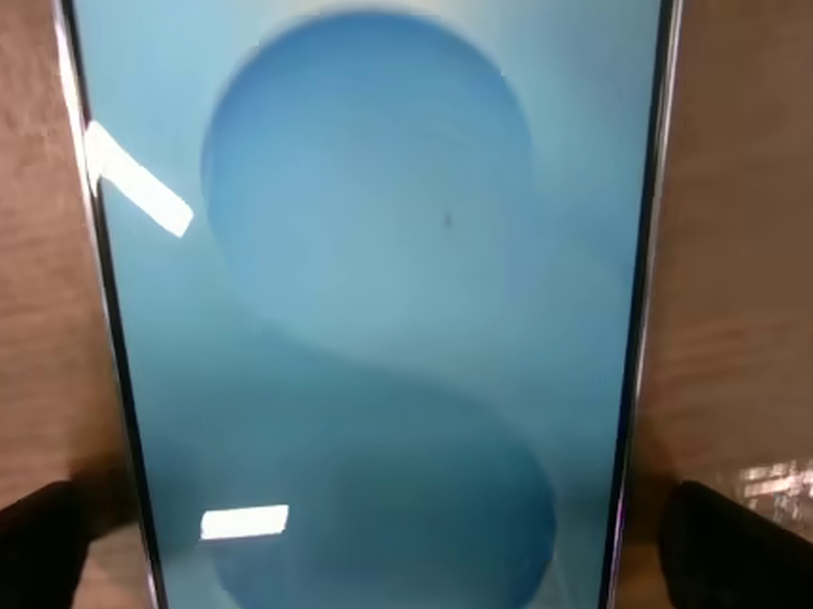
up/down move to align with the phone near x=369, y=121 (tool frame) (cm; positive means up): 5.8
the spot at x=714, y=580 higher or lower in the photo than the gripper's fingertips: lower
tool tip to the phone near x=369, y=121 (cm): 5.9
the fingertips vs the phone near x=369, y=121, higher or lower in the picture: lower
